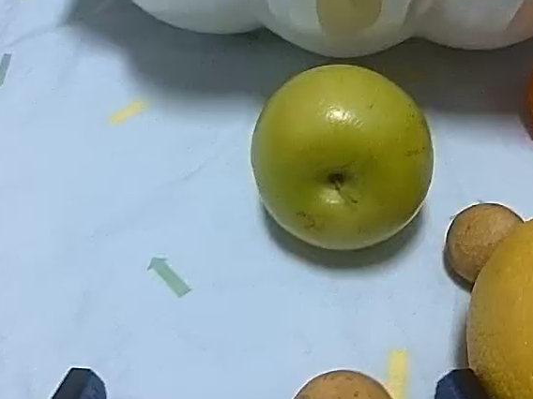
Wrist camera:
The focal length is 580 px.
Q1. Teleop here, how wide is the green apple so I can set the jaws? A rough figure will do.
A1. around 0.04 metres

